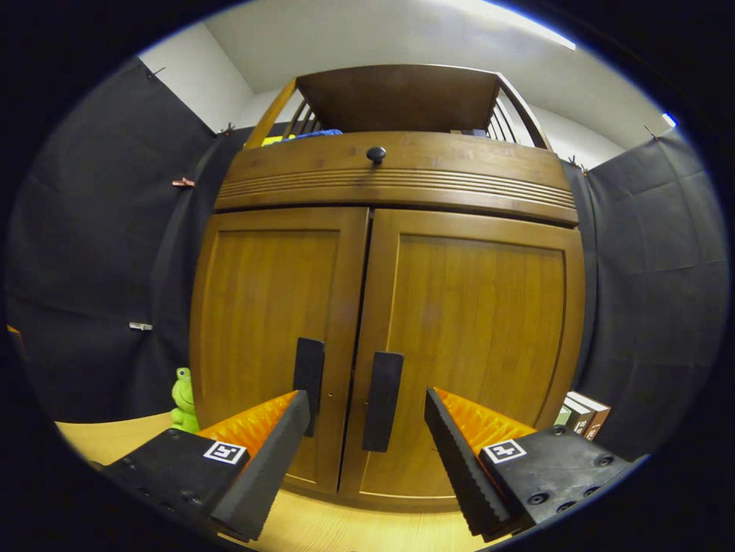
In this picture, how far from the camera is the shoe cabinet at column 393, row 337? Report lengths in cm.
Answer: Approximately 26.3 cm.
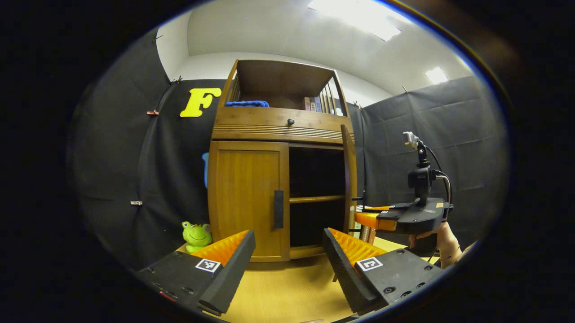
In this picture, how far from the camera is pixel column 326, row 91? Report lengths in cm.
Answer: Approximately 81.0 cm.
